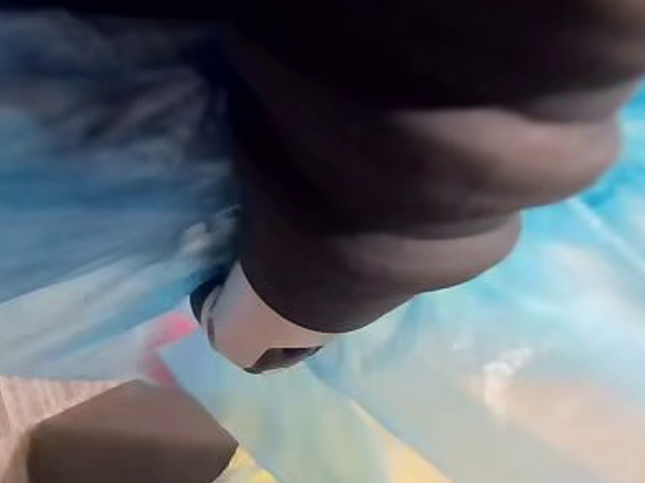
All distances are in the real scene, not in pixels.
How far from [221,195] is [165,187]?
1.2 cm

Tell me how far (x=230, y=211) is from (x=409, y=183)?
5.4 centimetres

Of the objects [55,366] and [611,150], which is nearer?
[611,150]

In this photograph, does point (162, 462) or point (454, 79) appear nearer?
point (454, 79)

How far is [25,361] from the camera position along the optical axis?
0.135 meters

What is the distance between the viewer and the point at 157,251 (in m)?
0.110

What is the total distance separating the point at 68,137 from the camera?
0.300 ft

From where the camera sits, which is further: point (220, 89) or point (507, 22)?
point (220, 89)

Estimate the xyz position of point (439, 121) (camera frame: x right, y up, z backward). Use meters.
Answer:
(0.012, 0.013, -0.057)

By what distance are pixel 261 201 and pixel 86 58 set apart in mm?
45

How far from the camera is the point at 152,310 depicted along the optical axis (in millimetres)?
122

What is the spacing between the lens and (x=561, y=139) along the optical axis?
0.059m

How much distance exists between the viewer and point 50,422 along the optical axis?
651 mm

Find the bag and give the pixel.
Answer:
(541, 406)

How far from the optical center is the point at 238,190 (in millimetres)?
90

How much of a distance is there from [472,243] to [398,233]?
1.2cm

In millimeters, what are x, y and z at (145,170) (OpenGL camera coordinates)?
(-35, 14, -97)

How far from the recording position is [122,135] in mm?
93
